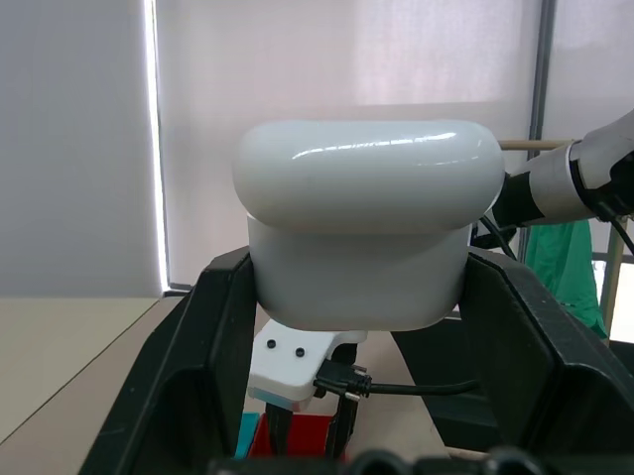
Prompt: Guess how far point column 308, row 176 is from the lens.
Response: 71 millimeters

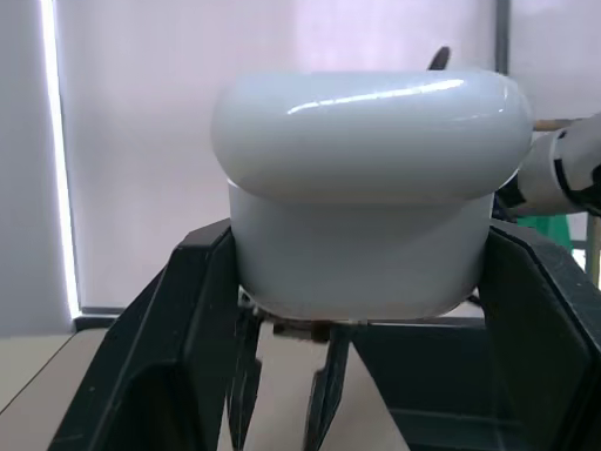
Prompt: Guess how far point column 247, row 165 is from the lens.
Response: 75 millimeters

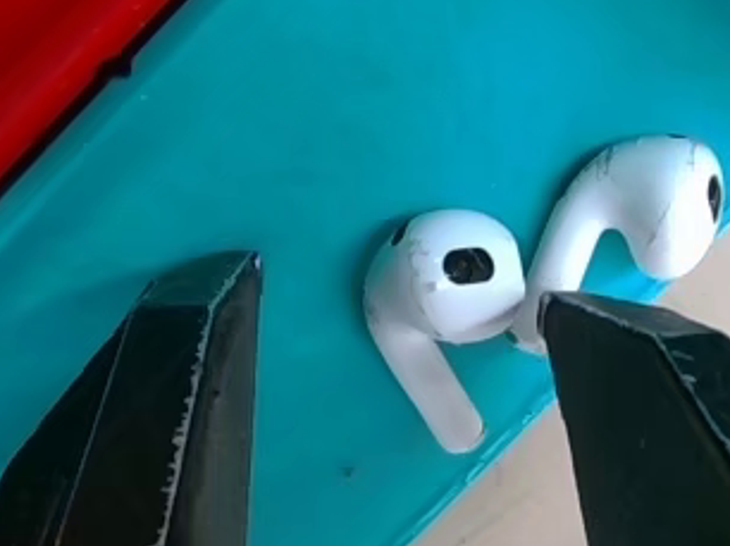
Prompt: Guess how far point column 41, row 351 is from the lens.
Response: 105 millimeters

